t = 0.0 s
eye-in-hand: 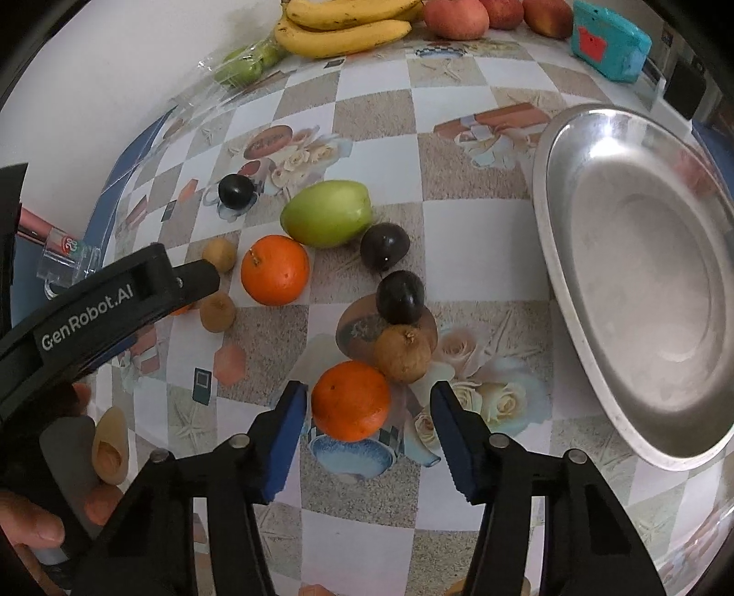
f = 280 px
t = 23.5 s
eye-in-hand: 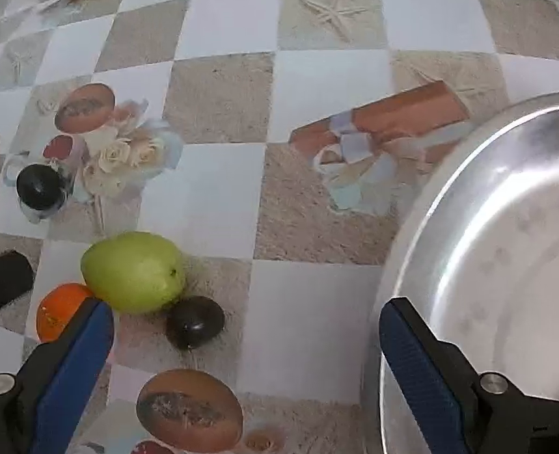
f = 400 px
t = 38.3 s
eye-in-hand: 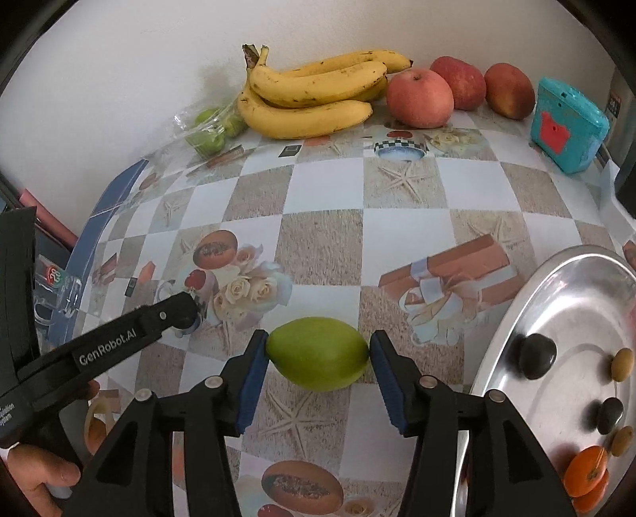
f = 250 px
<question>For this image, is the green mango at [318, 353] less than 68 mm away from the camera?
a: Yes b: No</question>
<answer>b</answer>
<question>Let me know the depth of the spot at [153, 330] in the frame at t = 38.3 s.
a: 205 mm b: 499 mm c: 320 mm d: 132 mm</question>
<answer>d</answer>
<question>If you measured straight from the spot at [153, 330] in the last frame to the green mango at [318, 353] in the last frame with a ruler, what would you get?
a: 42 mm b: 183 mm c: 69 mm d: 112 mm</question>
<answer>d</answer>
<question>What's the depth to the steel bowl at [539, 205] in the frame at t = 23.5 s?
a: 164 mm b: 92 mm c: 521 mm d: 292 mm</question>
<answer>a</answer>
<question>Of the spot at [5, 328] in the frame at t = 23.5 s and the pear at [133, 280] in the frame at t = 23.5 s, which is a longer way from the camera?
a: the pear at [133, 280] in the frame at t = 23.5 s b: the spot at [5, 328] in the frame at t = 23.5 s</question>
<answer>b</answer>
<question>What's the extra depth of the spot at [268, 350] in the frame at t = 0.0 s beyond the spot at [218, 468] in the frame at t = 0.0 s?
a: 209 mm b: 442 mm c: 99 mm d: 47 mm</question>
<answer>c</answer>
